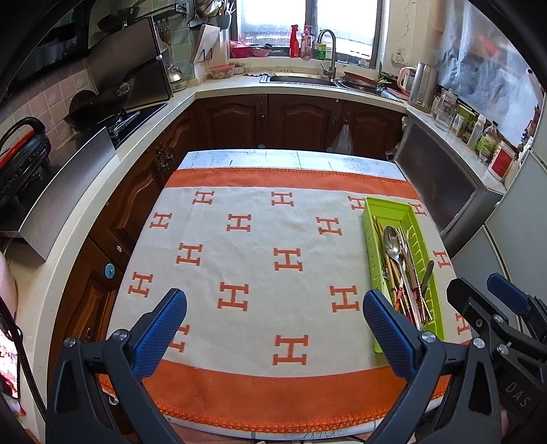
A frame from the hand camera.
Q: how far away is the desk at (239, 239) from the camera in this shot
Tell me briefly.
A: 38.2 centimetres or so.
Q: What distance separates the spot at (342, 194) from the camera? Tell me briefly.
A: I'd say 46.4 centimetres.
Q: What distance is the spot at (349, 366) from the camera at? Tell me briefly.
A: Looks like 24.2 centimetres.
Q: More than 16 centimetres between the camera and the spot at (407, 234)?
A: yes
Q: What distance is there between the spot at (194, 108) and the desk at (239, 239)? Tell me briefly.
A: That's roughly 83.2 centimetres.
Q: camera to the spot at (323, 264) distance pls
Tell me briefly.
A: Its depth is about 35.0 centimetres.
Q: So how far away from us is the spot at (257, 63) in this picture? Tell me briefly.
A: That's 108.1 centimetres.
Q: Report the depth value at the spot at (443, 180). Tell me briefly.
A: Depth: 63.4 centimetres.
